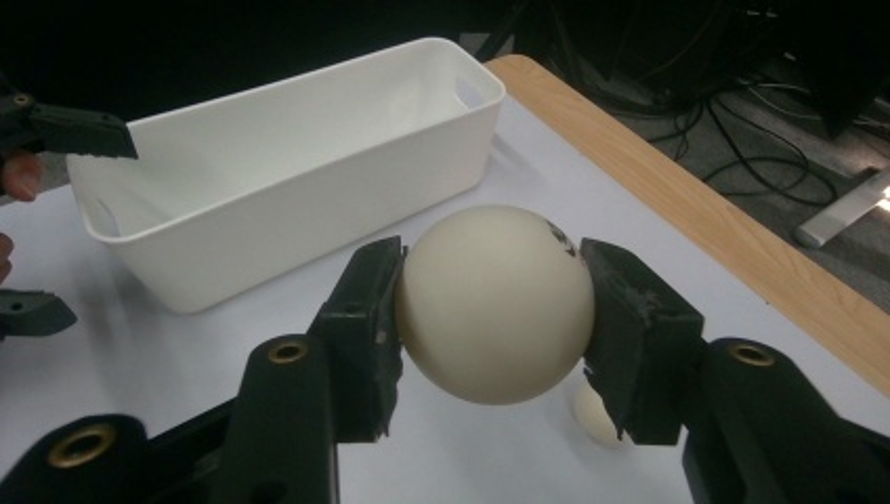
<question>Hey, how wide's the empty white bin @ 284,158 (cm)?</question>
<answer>around 12.5 centimetres</answer>
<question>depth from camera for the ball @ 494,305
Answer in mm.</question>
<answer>around 79 millimetres</answer>
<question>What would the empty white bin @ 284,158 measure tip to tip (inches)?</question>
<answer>around 10.8 inches</answer>
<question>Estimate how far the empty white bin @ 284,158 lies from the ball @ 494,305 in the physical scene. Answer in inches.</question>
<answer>around 13.1 inches</answer>
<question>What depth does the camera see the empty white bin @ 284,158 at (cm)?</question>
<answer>around 36.9 centimetres</answer>
